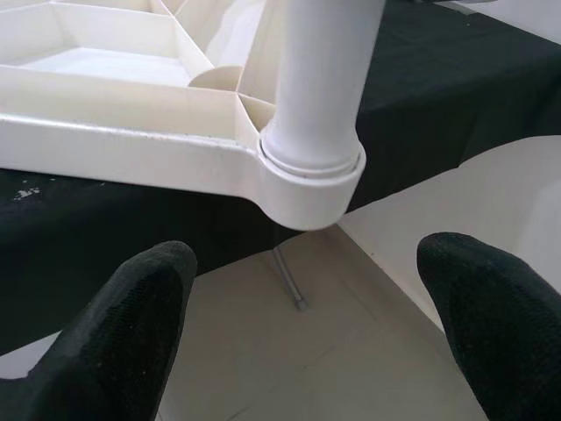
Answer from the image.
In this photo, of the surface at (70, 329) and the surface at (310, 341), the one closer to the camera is the surface at (70, 329).
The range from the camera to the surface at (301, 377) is 821 millimetres.
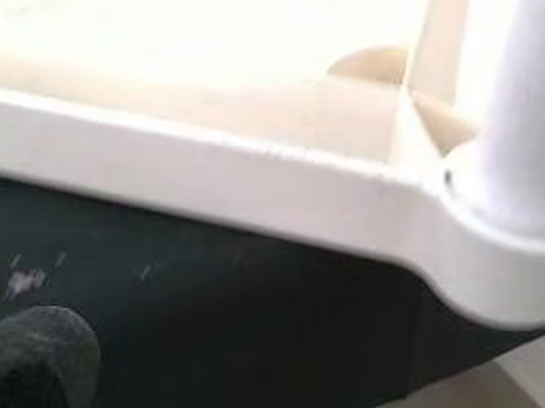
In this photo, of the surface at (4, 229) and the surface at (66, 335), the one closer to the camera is the surface at (66, 335).
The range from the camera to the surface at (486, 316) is 247 millimetres.
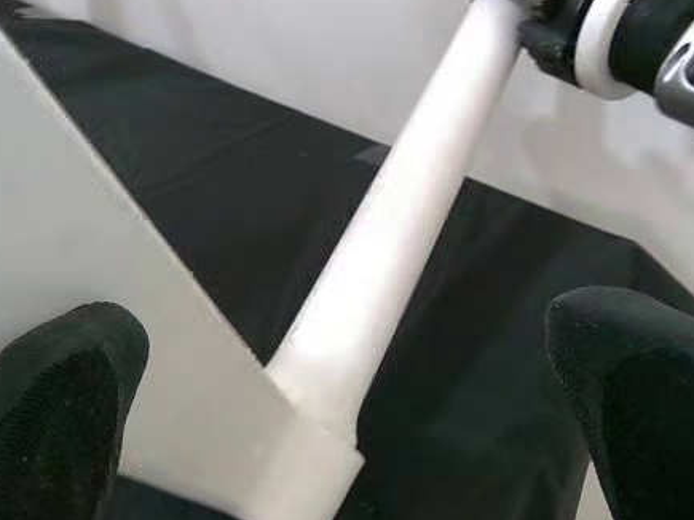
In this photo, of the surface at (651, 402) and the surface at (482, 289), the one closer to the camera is the surface at (651, 402).
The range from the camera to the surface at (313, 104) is 593 millimetres.
